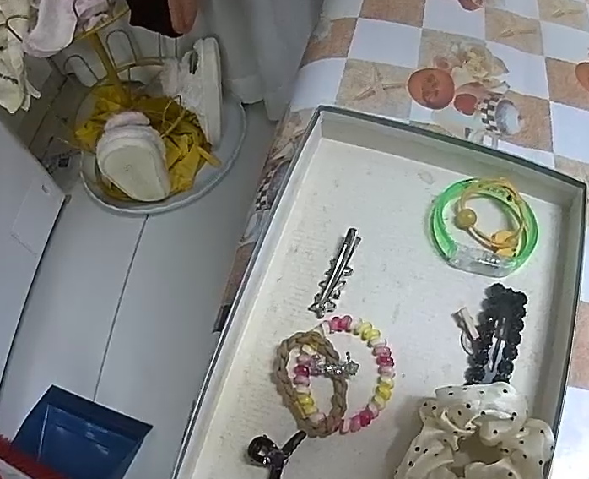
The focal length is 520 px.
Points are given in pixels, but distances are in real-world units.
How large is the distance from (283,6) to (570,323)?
817 millimetres

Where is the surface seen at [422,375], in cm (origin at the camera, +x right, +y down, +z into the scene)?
(8.3, 8.6, 32.1)

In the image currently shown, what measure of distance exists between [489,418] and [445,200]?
6.53 inches

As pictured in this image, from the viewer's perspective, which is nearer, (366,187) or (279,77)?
(366,187)

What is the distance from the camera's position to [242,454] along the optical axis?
1.008ft

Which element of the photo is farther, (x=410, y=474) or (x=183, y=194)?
(x=183, y=194)

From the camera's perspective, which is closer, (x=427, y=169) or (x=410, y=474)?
(x=410, y=474)

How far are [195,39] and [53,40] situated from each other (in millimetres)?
406

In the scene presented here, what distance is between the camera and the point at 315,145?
1.343ft

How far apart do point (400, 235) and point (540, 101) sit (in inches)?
8.27

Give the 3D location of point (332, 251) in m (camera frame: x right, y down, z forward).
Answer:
(0.027, 0.008, 0.370)

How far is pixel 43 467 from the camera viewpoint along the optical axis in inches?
30.68

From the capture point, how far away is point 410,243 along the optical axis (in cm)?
36.8

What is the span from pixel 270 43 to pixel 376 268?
0.774 metres

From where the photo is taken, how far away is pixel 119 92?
1.004 m

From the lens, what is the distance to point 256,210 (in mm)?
406

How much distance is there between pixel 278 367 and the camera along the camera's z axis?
0.327 metres

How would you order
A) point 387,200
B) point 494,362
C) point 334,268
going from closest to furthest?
point 494,362 < point 334,268 < point 387,200

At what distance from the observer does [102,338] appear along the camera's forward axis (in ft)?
3.200

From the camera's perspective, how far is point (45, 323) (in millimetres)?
997

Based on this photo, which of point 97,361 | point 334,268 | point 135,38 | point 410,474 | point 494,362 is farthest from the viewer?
point 135,38

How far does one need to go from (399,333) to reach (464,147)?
15.0cm

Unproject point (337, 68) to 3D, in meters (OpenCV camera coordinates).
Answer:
(0.038, -0.159, 0.466)
